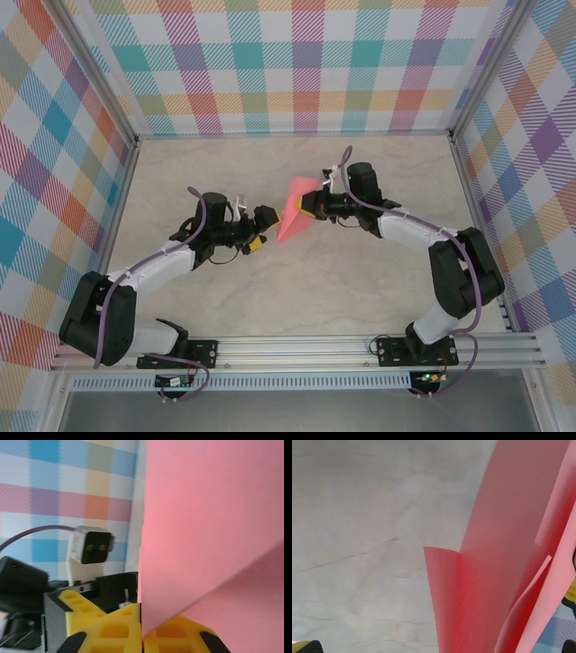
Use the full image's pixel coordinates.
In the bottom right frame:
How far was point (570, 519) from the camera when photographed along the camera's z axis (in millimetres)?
109

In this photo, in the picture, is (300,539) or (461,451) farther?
(461,451)

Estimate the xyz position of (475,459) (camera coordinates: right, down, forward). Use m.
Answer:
(0.073, -0.155, 0.438)

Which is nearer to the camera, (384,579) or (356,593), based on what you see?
(356,593)

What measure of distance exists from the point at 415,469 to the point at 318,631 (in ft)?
0.655

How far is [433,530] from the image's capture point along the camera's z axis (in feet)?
1.113

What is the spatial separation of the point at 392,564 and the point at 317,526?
0.328ft

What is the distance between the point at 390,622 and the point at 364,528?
11.6 cm

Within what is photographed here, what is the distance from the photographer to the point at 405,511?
0.280m

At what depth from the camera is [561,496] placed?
0.112 m

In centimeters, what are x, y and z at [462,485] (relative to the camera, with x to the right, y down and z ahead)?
(4.6, -10.0, 40.3)

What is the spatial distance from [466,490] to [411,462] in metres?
0.161

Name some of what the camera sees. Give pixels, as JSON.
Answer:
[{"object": "folded paper", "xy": [510, 573]}]

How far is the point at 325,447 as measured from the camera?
0.188 m

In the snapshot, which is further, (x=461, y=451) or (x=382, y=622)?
(x=461, y=451)

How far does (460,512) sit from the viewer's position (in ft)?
1.345

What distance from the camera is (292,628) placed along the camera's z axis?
0.176 m

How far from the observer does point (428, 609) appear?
351 millimetres
